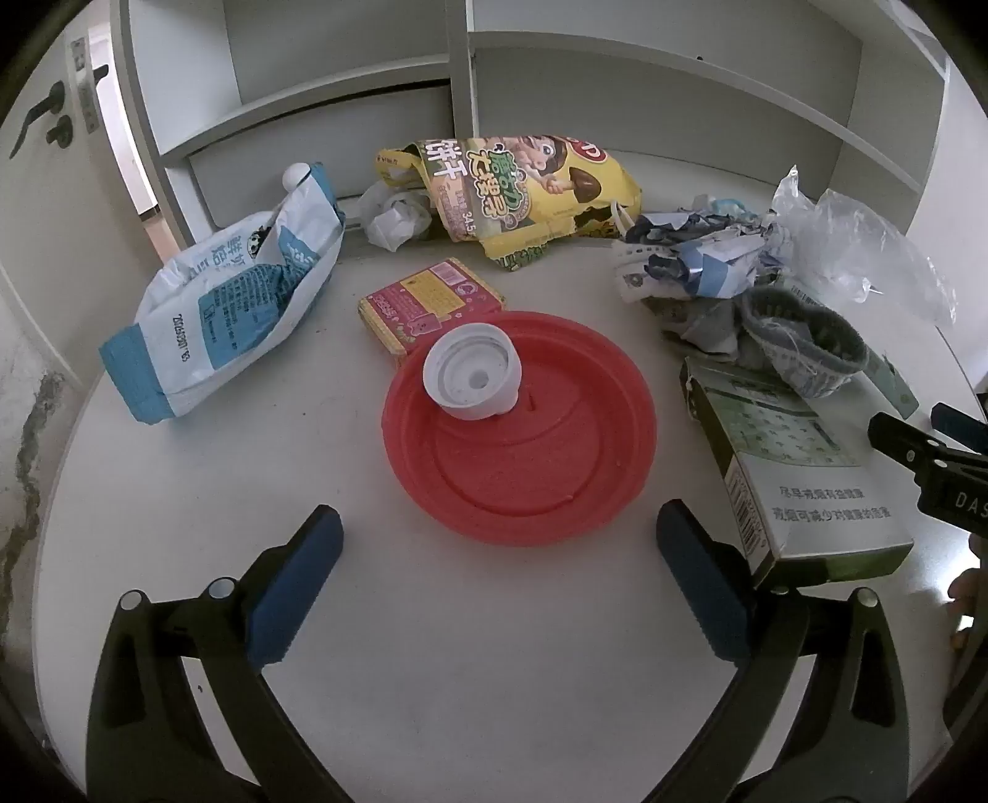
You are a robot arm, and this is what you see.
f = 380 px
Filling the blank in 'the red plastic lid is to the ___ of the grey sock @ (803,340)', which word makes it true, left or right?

left

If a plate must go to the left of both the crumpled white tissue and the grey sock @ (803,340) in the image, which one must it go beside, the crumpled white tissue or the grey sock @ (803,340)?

the crumpled white tissue

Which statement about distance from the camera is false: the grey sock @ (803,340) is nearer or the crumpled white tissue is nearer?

the crumpled white tissue is nearer

